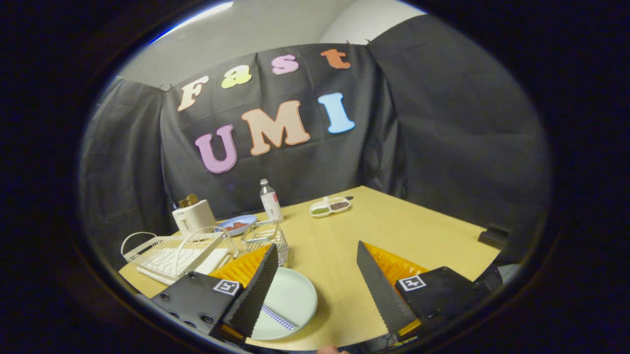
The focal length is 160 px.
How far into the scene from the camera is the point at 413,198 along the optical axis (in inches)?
35.20

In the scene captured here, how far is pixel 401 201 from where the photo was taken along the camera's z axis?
548 millimetres

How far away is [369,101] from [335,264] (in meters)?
0.989

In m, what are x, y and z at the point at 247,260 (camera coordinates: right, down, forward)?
(-0.058, 0.071, 0.107)

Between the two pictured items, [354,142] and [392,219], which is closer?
[392,219]

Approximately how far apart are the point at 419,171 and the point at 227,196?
122.5 centimetres

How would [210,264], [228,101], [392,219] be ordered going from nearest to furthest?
[210,264]
[392,219]
[228,101]

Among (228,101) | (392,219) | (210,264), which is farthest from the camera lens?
(228,101)

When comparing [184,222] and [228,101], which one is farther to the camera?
[228,101]

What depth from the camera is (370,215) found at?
1.628ft

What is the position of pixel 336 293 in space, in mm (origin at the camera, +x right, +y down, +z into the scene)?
(27, 192, 188)

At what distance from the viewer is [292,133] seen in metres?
0.921

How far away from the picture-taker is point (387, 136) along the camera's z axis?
891 millimetres

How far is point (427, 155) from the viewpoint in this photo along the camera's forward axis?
73.3cm

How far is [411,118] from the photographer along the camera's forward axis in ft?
2.503

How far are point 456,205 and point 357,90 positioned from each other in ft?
3.234

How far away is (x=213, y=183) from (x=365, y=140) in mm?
1031

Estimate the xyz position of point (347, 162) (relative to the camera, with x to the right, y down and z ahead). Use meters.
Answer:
(0.164, -0.136, 0.913)

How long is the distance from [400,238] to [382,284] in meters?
0.275

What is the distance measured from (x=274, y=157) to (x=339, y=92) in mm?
644

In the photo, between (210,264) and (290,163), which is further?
(290,163)

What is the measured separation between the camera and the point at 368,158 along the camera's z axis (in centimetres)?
92.2

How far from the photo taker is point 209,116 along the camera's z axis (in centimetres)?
83.0
